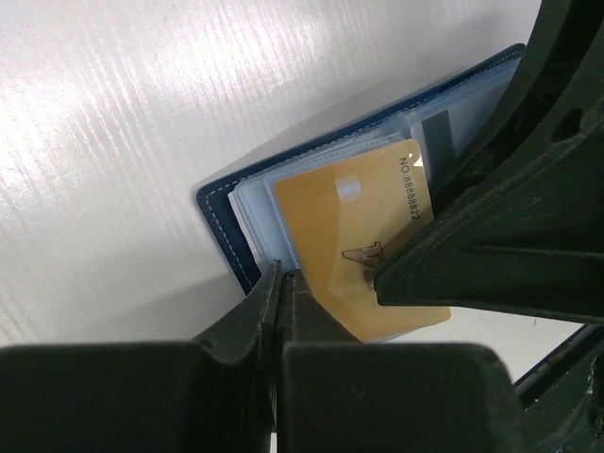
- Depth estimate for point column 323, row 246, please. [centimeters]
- Looks like 13.8 cm.
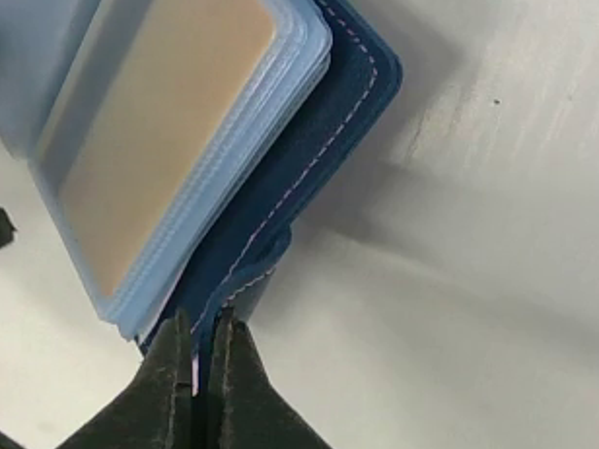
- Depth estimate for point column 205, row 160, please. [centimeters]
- Looks like 15.3 cm.
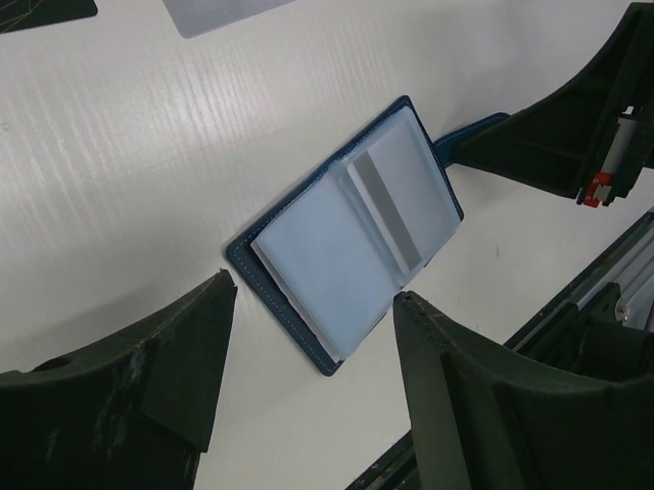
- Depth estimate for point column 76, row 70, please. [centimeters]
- Looks like 16.0 cm.
